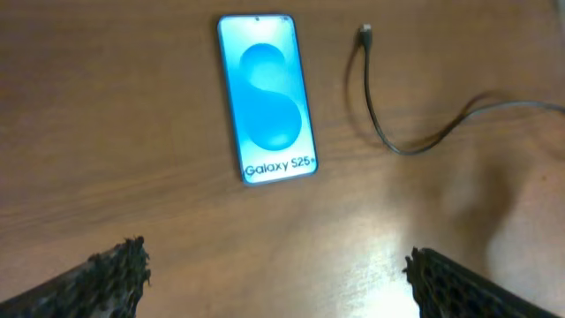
- Work out how far left or right the phone at (258, 36) is from the claw.
A. left: 2 centimetres
B. right: 2 centimetres
- A.
- In the eye-in-hand camera, how far vertically is the phone at (258, 36) from the gripper's approach line?
A. up: 6 centimetres
B. down: 6 centimetres
- A.
- Would the gripper still be short of the phone at (258, 36) after advancing 40 centimetres in the direction it points?
A. No
B. Yes
- A.
